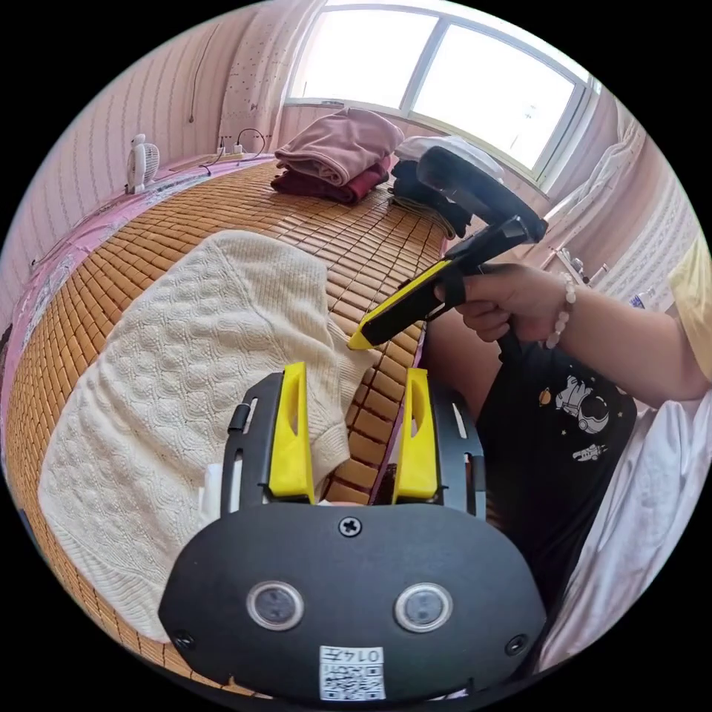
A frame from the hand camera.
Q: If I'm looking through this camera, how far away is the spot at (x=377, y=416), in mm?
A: about 212 mm
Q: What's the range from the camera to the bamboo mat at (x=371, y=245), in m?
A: about 0.368 m
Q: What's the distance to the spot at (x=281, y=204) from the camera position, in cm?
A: about 40.3 cm
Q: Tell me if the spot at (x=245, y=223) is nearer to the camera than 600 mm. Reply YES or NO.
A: YES
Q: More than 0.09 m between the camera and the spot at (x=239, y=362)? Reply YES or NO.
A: YES
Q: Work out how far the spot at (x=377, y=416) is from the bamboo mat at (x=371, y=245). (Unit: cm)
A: about 32.3 cm
